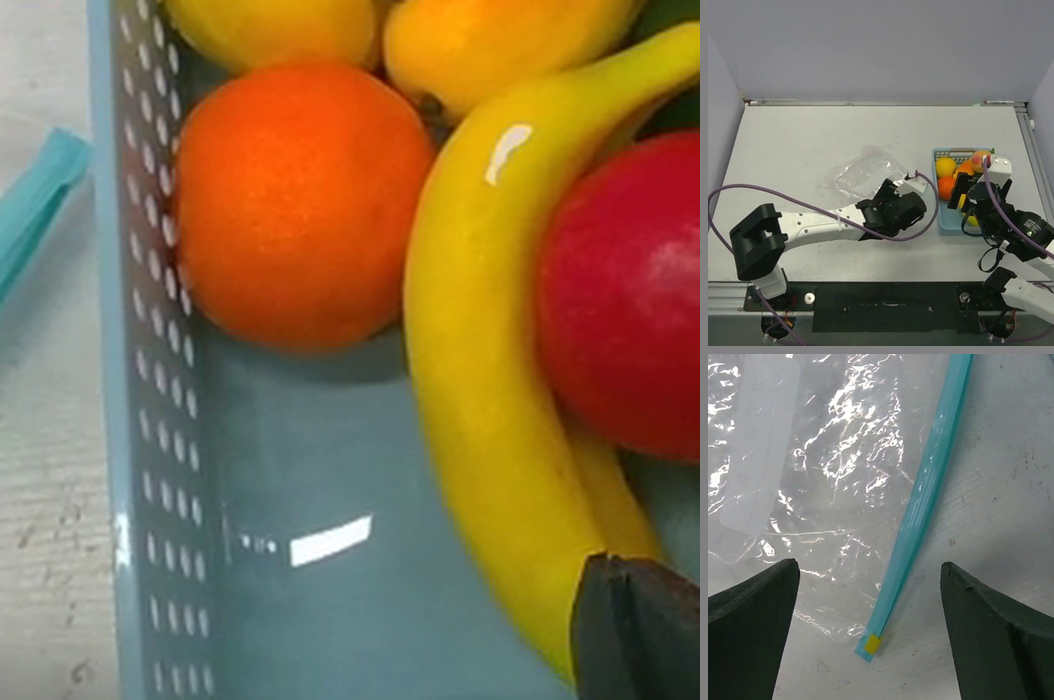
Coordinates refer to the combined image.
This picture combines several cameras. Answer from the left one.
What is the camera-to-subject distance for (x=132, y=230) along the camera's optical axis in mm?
313

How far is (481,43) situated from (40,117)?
14.6 cm

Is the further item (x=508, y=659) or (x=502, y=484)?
(x=508, y=659)

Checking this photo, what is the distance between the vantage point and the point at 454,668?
0.349 metres

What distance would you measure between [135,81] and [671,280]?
148 mm

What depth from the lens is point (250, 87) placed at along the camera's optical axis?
331 mm

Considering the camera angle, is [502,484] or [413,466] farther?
[413,466]

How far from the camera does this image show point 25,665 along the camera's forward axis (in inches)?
14.27

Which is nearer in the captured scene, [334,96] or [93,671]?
[334,96]

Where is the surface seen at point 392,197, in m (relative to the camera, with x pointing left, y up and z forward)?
(-0.010, 0.037, 0.318)

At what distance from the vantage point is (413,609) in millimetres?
355

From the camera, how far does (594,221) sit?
0.937 ft

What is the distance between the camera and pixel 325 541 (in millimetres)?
362

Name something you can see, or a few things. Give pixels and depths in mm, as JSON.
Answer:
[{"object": "light blue basket", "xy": [147, 443], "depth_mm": 301}, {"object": "banana", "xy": [496, 383], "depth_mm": 299}]

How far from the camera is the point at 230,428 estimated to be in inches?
14.63

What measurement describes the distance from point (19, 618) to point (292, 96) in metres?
0.168

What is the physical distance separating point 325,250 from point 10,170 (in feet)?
0.444

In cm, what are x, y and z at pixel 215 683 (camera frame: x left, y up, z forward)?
(3.6, -8.9, 33.7)
